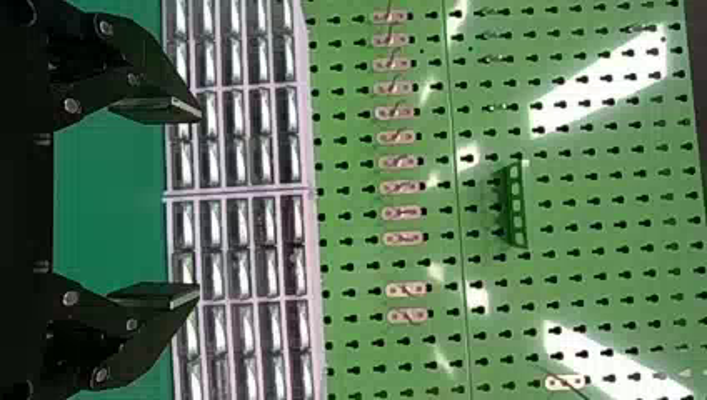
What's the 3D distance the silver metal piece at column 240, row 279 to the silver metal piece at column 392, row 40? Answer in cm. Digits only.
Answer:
53.9
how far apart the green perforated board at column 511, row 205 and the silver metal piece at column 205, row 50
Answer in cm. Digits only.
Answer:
59.8
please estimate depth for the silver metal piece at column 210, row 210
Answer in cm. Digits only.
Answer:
55.1
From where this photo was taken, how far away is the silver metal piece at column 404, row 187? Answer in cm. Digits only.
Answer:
70.9
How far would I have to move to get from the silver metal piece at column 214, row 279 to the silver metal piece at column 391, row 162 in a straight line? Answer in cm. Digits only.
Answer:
38.3
